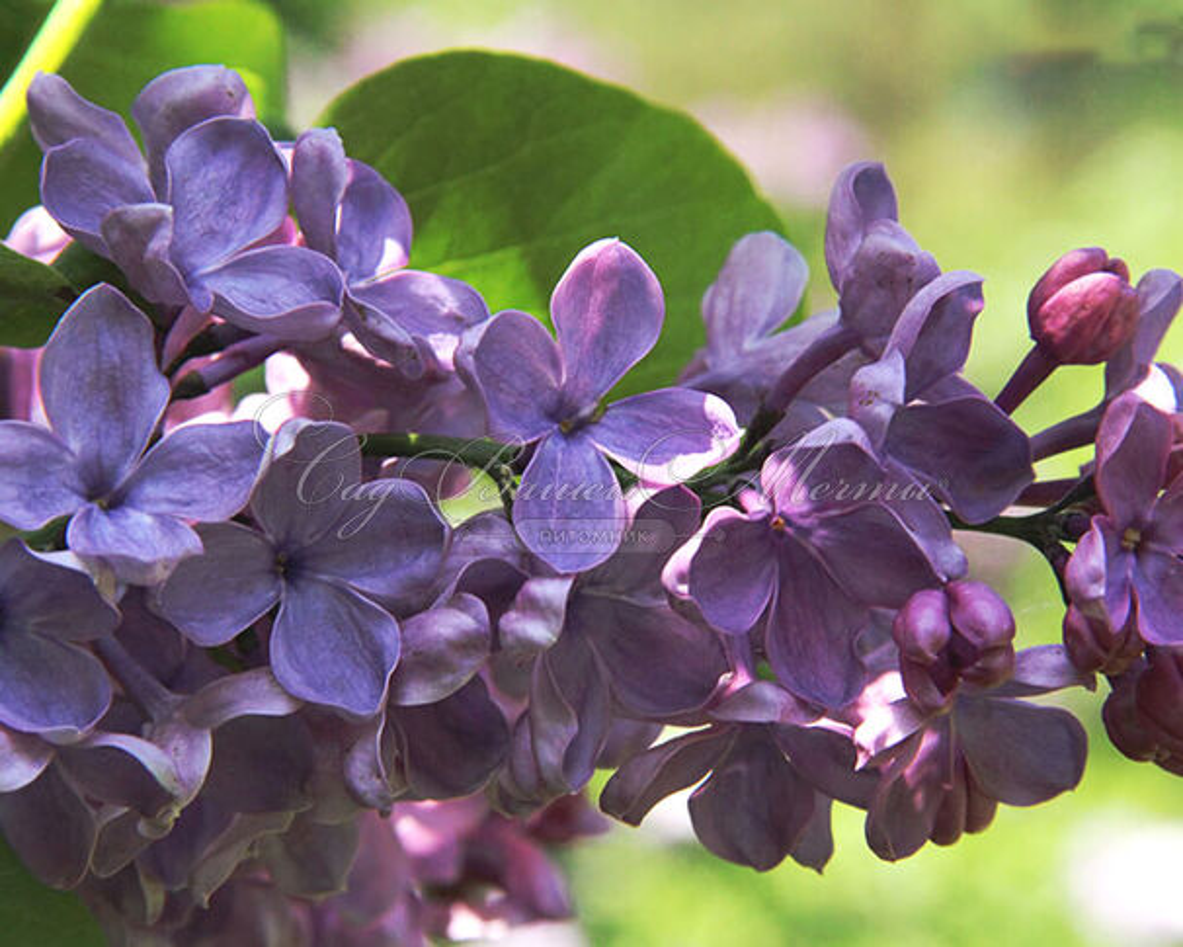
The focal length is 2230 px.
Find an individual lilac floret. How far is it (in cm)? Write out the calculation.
Pixel: (574, 412)
Edges: (586, 569), (594, 245)
Span in the image = sqrt((594 - 586)^2 + (569 - 245)^2) = 324 px
Real span: about 2.2 cm
Distance from the camera = focal length * real span / span in the image = 2230 * 2.2 / 324 = 15.1 cm
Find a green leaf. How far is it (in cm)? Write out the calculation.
Pixel: (549, 182)
Edges: (338, 100), (775, 229)
Span in the image = sqrt((775 - 338)^2 + (229 - 100)^2) = 456 px
Real span: about 4.0 cm
Distance from the camera = focal length * real span / span in the image = 2230 * 4.0 / 456 = 19.6 cm
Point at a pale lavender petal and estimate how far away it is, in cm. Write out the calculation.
Pixel: (102, 385)
Edges: (100, 286), (106, 491)
Span in the image = sqrt((106 - 100)^2 + (491 - 286)^2) = 205 px
Real span: about 1.3 cm
Distance from the camera = focal length * real span / span in the image = 2230 * 1.3 / 205 = 14.1 cm
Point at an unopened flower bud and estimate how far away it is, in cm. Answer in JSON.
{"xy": [1082, 307], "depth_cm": 15.3}
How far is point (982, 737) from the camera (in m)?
0.16
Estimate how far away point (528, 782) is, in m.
0.15
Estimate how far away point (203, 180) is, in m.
0.15
